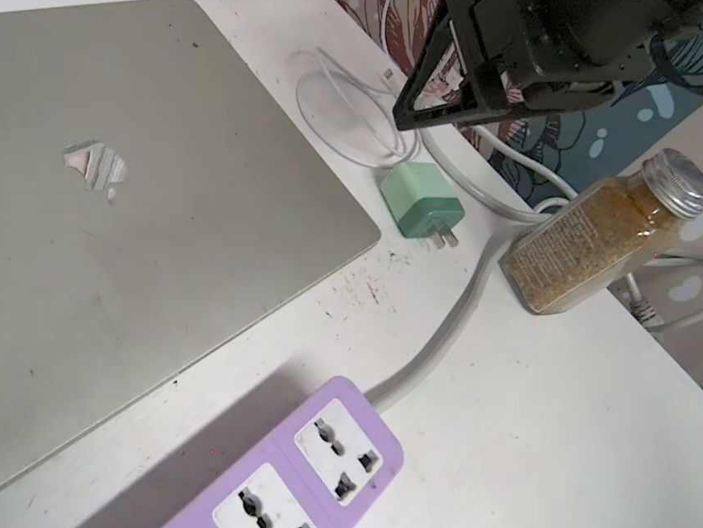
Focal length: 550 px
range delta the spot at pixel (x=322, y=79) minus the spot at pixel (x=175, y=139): 149 mm
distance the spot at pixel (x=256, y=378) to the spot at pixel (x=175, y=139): 135 mm
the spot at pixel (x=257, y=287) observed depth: 284 mm
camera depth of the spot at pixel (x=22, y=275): 208 mm
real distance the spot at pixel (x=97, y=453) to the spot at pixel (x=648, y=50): 282 mm
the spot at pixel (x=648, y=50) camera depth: 284 mm
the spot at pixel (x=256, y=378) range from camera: 268 mm
